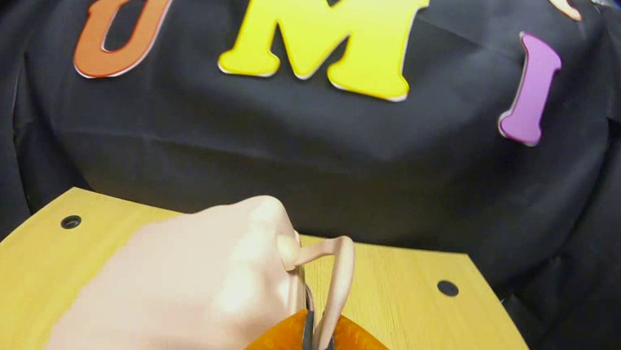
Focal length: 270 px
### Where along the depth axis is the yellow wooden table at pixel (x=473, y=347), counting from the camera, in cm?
I'd say 27.5 cm.

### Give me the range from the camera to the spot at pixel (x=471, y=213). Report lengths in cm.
That's 50.0 cm.

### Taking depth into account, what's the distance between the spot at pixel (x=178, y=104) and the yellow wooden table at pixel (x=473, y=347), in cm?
Looks like 72.8 cm.

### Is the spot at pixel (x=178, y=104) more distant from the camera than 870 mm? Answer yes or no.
no

